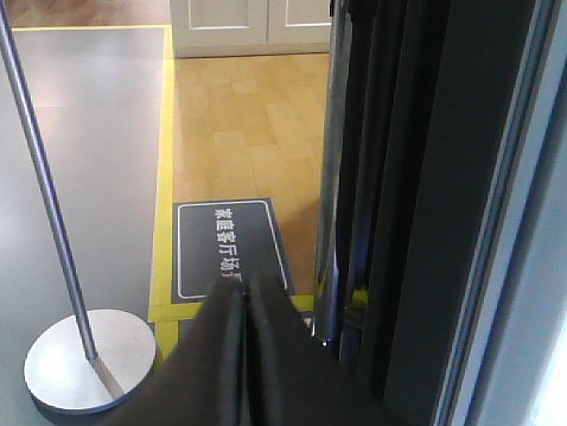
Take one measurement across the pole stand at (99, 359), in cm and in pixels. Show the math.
True size ≈ 26.8 cm
Opposite edges: (25, 379), (154, 345)
Size in the image = sqrt((154 - 25)^2 + (379 - 345)^2) = 133 px
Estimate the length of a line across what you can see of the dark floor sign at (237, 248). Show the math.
True size ≈ 30.6 cm
Opposite edges: (173, 253), (282, 246)
Size in the image = sqrt((282 - 173)^2 + (253 - 246)^2) = 109 px
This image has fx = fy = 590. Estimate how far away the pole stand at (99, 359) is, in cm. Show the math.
Distance = focal length * true size / size in the image = 590 * 26.8 / 133 = 118.9 cm
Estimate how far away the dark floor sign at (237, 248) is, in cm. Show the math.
Distance = focal length * true size / size in the image = 590 * 30.6 / 109 = 165.6 cm
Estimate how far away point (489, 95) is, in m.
0.27
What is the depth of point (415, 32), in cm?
29.9
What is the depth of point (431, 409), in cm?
36.1
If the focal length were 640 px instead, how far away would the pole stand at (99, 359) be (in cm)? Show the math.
Distance = focal length * true size / size in the image = 640 * 26.8 / 133 = 129.0 cm
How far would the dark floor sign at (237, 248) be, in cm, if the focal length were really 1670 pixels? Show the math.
Distance = focal length * true size / size in the image = 1670 * 30.6 / 109 = 468.8 cm
